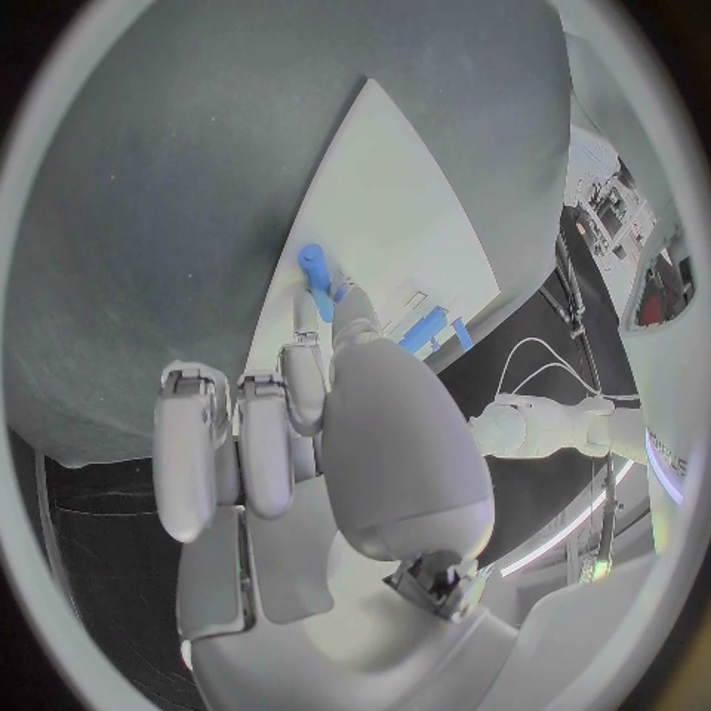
Query: How far off is the board located at (400, 222) from whoever took this picture? Answer in m.
Result: roughly 0.115 meters
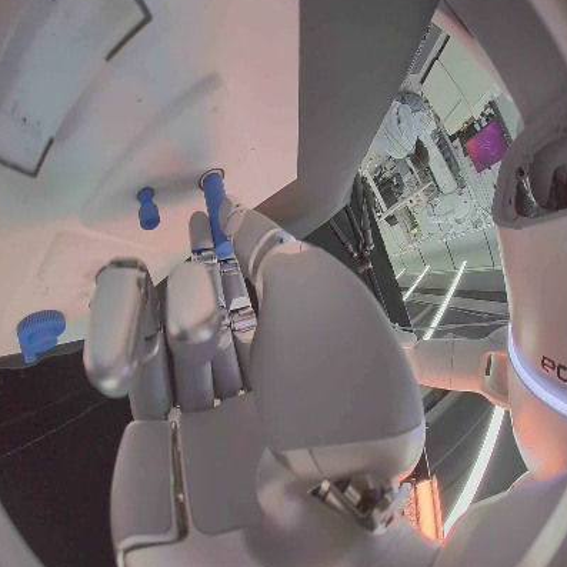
Query: How far off is the spot at (209, 100) from whoever took this picture? Answer in m.
Result: roughly 0.081 meters
